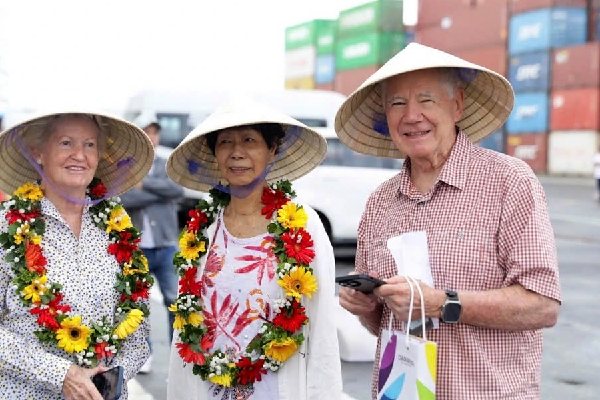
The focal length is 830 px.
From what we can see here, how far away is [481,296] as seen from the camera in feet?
7.63

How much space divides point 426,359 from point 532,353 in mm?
407

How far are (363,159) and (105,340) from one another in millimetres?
11562

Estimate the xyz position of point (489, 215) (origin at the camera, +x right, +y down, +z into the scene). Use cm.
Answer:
(55, 4, 242)

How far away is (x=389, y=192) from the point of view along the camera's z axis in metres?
2.78

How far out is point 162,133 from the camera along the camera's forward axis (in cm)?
1939

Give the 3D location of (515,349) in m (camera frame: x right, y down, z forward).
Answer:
(0.62, 0.43, 2.43)

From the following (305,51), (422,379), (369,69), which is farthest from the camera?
(305,51)

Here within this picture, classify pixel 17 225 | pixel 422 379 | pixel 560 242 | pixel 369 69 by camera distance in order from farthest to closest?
pixel 369 69
pixel 560 242
pixel 17 225
pixel 422 379

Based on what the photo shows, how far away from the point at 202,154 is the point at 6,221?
890 millimetres

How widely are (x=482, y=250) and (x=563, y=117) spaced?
4612 centimetres

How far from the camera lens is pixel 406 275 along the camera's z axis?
243cm

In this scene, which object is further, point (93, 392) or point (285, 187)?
point (285, 187)

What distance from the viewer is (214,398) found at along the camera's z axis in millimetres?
2917

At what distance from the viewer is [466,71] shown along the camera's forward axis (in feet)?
8.91

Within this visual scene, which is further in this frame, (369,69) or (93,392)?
(369,69)

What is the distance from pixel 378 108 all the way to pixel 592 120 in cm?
4400

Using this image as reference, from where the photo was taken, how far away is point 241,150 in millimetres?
3034

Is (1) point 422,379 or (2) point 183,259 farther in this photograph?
(2) point 183,259

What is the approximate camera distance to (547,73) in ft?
156

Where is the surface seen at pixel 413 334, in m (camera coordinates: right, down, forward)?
(0.33, 0.39, 2.41)

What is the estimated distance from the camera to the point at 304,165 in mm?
3329

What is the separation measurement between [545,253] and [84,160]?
1.55 meters
